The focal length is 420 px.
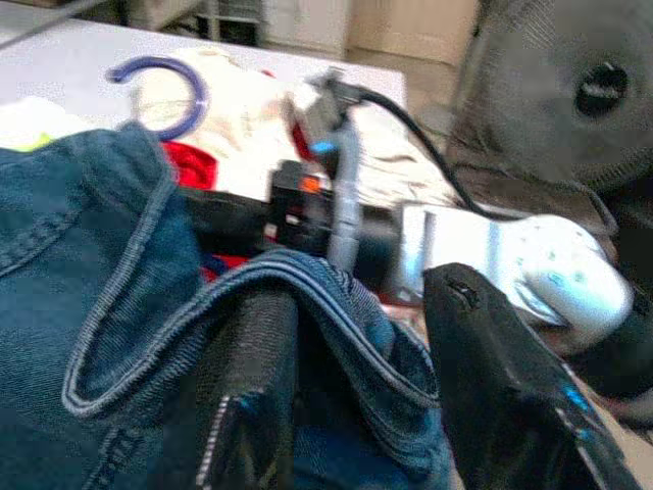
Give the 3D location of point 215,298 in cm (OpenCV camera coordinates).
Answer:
(-2.3, 1.1, 8.3)

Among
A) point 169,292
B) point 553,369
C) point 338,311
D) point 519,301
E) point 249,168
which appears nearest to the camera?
point 553,369

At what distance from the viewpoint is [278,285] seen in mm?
86

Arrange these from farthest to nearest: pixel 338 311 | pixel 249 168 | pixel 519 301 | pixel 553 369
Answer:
pixel 249 168 > pixel 519 301 > pixel 338 311 > pixel 553 369

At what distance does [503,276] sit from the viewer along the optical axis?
7.98 inches

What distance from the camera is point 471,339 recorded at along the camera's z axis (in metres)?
0.071

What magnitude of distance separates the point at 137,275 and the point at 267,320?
82 millimetres

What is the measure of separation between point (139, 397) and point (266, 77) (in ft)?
1.832

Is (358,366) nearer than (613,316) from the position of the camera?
Yes

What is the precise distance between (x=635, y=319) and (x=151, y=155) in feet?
0.793

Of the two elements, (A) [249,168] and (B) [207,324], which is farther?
(A) [249,168]

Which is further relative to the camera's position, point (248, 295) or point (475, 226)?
point (475, 226)

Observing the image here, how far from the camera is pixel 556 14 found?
82.9 centimetres

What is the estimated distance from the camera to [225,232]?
20.8 centimetres

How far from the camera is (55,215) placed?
6.42 inches

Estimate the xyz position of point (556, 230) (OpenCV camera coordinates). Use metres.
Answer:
(0.117, -0.008, 0.209)

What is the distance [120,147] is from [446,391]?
15.8cm

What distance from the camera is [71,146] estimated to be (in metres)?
0.171

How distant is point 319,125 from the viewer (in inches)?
8.59

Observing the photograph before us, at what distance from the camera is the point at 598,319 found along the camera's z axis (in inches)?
8.00

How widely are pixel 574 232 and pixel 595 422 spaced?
18.0cm

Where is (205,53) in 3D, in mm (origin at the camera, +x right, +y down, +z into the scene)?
(-206, -322, 689)
